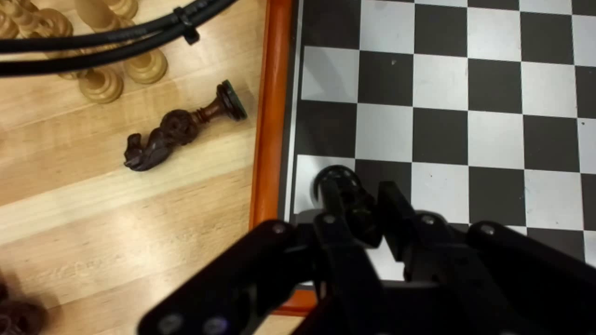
[request] Say how far the chessboard seen at <493, 139> is from point <58, 193>.
[reply] 31.3 cm.
[request] Between the chessboard seen at <493, 139> and point <369, 264>, which is at greater depth?
[reply] The chessboard seen at <493, 139>.
[request] Depth to point <266, 313>, please.
[reply] 11.0 cm.
[request] I'd like the distance from the camera to point <200, 272>.
[reply] 9.6 cm.
[request] I'd like to know the distance between point <497, 62> and point <200, 272>.
[reply] 25.3 cm.
